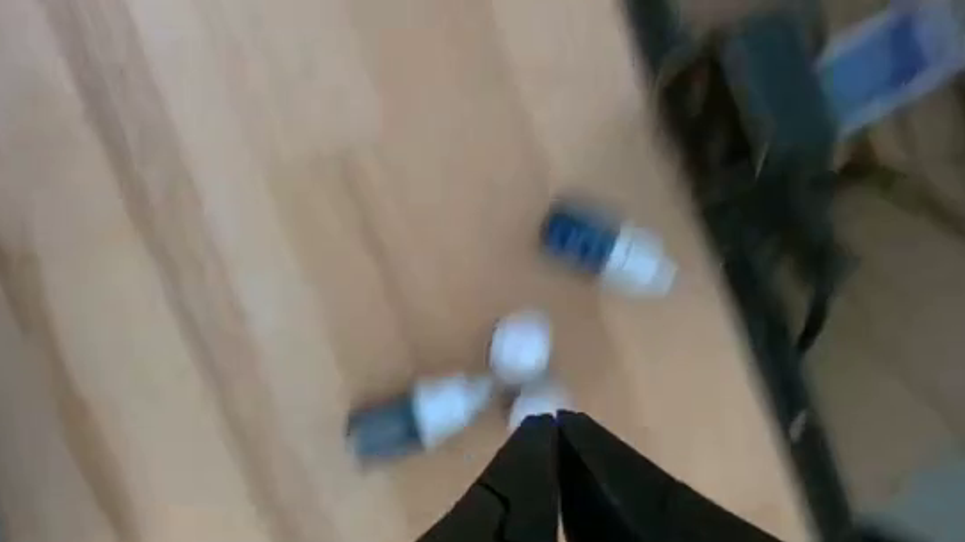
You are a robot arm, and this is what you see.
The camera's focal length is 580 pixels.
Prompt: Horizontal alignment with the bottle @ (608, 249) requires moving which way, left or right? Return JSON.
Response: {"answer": "right"}

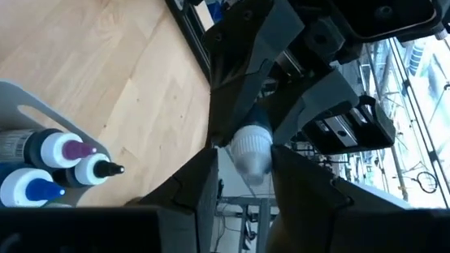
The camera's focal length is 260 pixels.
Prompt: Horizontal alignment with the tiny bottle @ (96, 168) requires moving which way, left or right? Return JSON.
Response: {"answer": "left"}

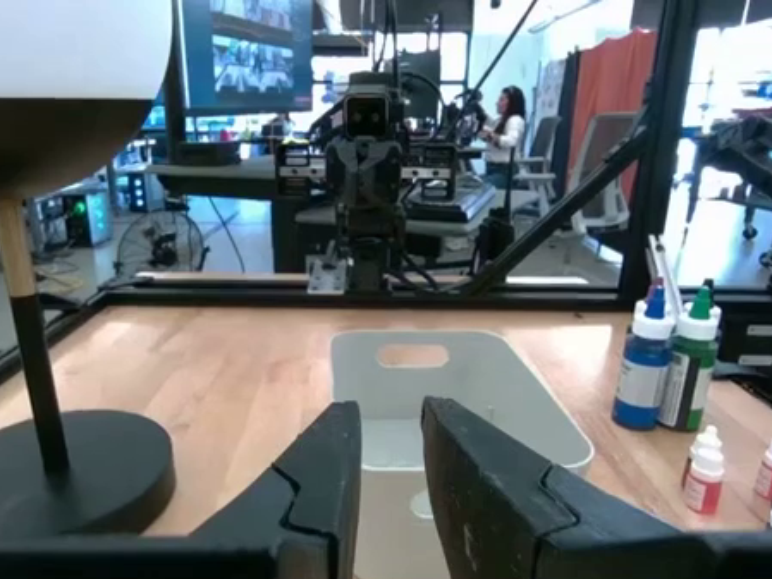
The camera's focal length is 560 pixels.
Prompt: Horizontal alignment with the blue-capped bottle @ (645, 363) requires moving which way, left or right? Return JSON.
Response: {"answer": "right"}

